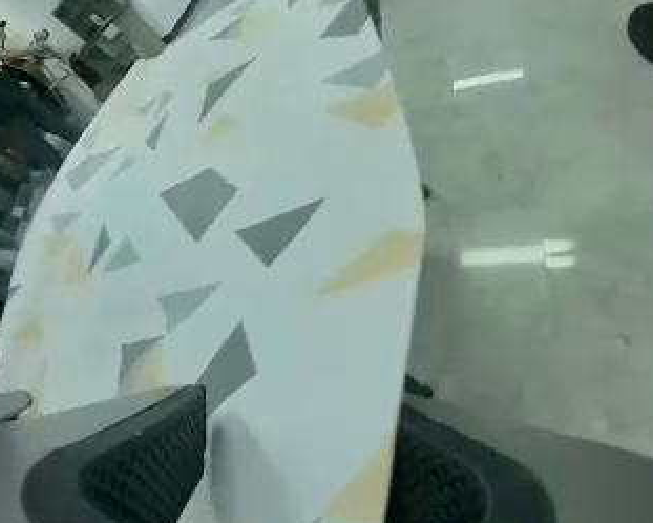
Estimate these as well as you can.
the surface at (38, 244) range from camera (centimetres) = 43
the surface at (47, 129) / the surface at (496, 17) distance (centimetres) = 322
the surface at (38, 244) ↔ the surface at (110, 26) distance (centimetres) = 371
